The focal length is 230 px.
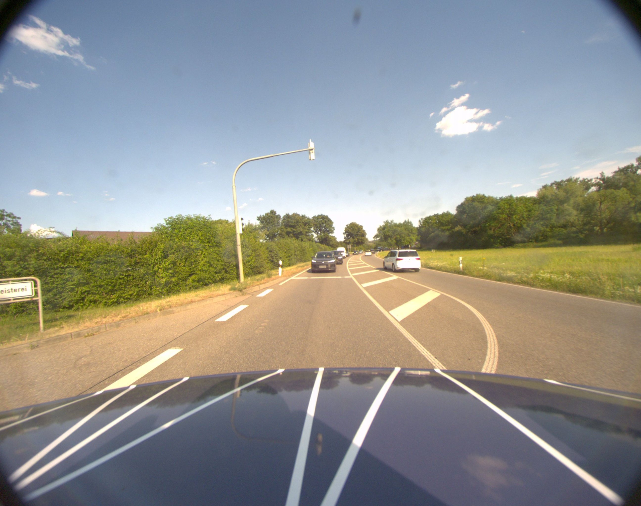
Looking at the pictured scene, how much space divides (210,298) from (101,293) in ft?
12.7

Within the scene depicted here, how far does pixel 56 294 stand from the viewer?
23.8 feet

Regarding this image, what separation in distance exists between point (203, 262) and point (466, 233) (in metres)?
89.0

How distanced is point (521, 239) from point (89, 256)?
75.3m

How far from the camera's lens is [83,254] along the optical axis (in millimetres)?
7721

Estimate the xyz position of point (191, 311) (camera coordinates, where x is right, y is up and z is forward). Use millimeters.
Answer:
(-3765, -1620, 6521)

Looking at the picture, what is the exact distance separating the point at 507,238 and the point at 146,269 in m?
77.2

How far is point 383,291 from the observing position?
939cm

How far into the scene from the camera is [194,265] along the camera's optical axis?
10552 mm

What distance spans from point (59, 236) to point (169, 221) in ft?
13.1

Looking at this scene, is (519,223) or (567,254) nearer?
(567,254)

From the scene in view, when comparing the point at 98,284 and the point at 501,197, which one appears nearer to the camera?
the point at 98,284

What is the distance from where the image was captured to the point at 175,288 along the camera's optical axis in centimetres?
956

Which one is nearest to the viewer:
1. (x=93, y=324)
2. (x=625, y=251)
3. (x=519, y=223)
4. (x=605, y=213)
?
(x=93, y=324)

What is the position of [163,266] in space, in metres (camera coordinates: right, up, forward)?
(-6.27, -0.44, 8.91)

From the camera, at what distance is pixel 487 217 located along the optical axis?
61.4 meters

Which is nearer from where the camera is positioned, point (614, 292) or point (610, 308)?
point (610, 308)

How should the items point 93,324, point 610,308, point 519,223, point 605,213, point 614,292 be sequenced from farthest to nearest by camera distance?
point 519,223, point 605,213, point 614,292, point 610,308, point 93,324

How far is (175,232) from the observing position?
10.5 meters

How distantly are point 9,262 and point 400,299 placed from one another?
12.3 m

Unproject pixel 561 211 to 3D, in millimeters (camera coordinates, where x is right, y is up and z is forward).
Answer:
(64102, 11715, 60070)

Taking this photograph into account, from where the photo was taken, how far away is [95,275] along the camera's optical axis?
7796 millimetres

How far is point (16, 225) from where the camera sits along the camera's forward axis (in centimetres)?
4004
